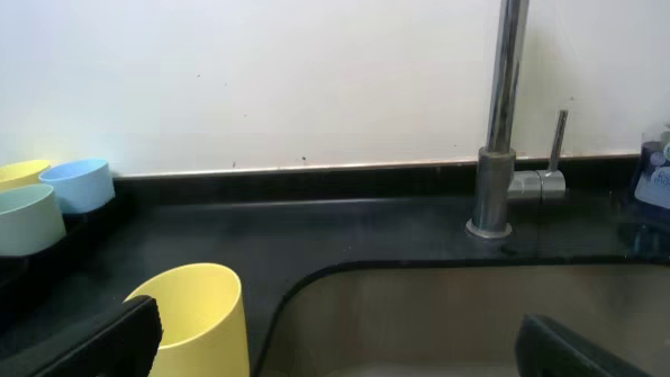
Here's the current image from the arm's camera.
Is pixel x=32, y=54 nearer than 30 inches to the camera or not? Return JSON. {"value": true}
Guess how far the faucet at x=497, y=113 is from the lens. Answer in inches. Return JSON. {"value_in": 14.7}
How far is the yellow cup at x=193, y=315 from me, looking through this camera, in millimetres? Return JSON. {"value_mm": 265}
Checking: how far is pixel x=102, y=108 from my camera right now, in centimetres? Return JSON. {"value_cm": 50.6}
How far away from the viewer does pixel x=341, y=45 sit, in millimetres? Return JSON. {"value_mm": 447}
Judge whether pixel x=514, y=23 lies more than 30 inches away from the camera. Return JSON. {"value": false}
